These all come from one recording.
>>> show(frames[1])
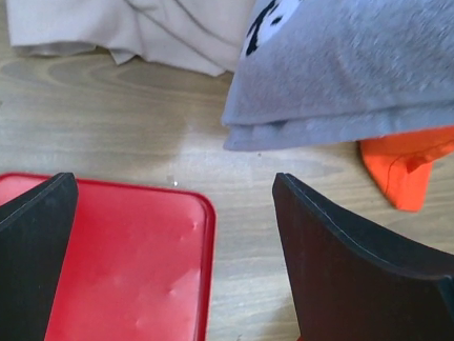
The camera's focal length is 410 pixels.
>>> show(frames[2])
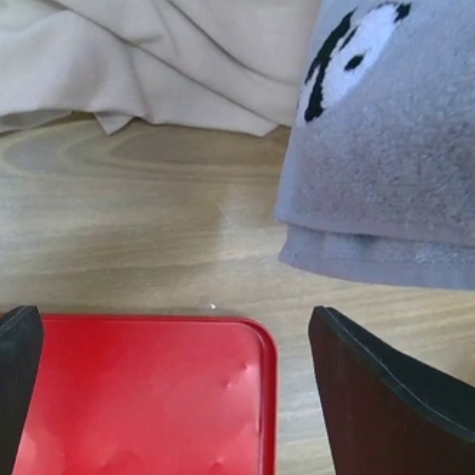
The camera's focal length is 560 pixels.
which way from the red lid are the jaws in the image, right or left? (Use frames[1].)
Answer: right
